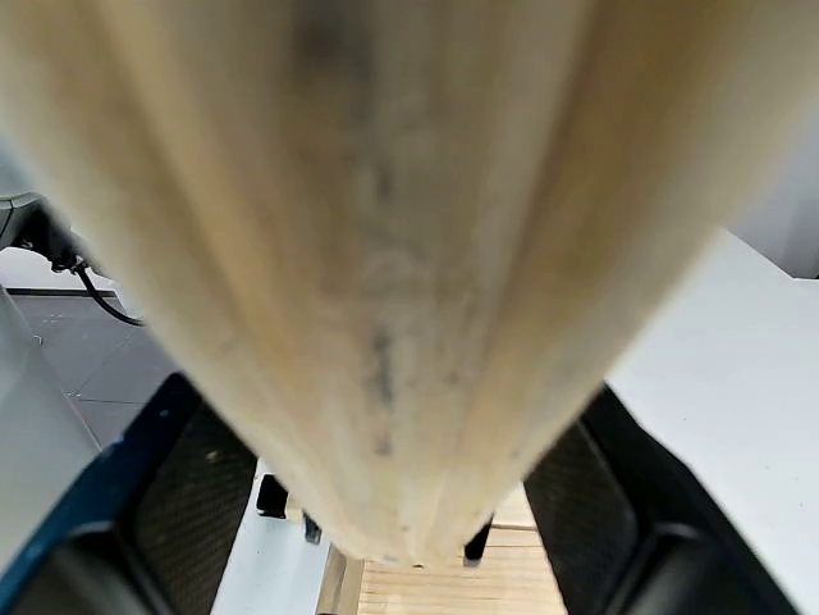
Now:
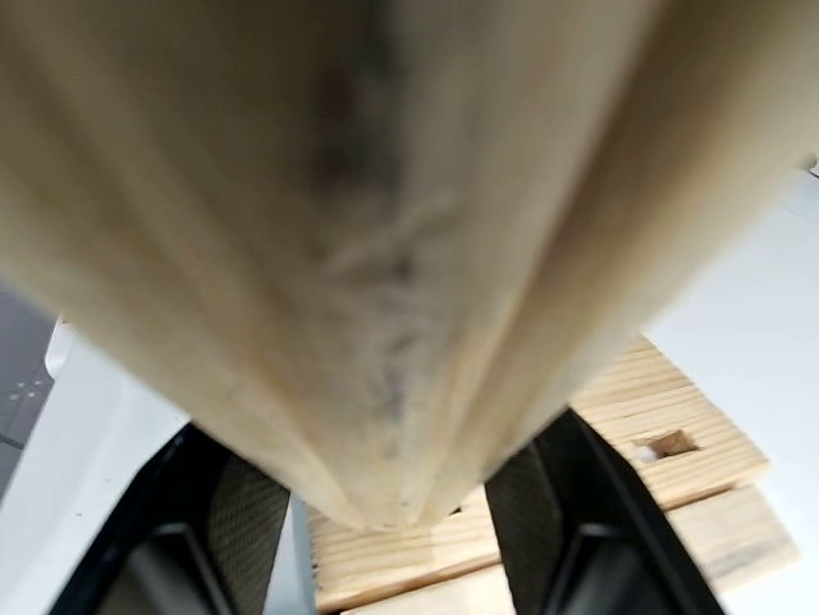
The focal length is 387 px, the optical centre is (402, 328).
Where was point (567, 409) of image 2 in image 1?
on the gripper
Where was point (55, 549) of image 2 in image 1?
out of view
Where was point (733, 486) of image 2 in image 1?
out of view
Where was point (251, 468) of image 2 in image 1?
on the gripper
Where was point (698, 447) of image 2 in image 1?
out of view
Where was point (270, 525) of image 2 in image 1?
on the gripper
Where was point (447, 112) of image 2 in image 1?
out of view
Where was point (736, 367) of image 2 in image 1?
out of view
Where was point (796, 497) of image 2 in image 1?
out of view
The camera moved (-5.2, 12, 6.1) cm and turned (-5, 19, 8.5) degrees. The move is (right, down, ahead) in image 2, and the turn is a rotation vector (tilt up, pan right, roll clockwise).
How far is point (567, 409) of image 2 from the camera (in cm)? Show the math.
In image 1: it moves with the camera, so can't triangulate
Estimated depth ≈ 6.6 cm
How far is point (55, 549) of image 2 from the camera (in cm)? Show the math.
In image 1: out of view, so can't triangulate
Estimated depth ≈ 17.0 cm
